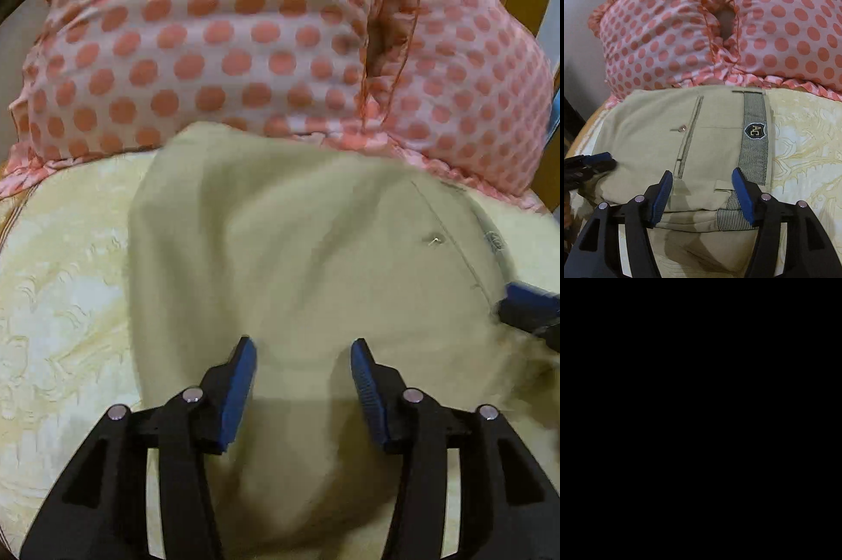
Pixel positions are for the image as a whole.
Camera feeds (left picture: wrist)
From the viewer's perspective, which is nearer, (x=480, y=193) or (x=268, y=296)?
(x=268, y=296)

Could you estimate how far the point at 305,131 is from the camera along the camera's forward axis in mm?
248

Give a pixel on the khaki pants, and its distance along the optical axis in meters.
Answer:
[304, 266], 0.139 meters

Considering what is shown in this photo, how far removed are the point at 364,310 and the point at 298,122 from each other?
21.1 cm

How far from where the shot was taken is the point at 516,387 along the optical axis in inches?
4.44

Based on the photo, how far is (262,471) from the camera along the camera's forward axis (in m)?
0.09

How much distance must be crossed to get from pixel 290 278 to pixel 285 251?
0.054ft

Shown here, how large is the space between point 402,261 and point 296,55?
8.92 inches

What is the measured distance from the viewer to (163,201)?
0.462 feet

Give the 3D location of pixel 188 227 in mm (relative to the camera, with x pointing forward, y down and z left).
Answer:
(134, -28, 50)

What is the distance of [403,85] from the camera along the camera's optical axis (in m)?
0.26

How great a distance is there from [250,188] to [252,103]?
132 millimetres

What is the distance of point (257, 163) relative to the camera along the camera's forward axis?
16.1cm

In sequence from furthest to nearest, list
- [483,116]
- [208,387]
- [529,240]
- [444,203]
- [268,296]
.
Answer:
1. [529,240]
2. [483,116]
3. [444,203]
4. [268,296]
5. [208,387]

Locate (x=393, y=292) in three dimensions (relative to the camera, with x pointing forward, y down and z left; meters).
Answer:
(0.141, 0.007, -0.064)

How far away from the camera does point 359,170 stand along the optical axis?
19.2 cm

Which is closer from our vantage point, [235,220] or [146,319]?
[146,319]

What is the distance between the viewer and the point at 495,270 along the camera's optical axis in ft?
0.55
